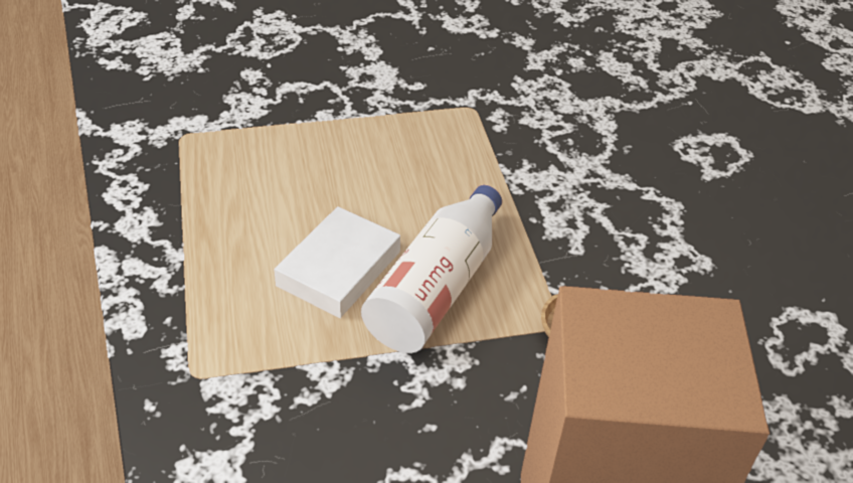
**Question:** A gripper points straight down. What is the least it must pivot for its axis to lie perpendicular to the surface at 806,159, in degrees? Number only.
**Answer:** 0

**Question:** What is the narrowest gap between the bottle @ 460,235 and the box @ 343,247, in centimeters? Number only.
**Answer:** 2.2

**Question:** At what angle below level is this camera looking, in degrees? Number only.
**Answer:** 45

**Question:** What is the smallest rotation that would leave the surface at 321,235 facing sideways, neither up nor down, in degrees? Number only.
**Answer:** 90

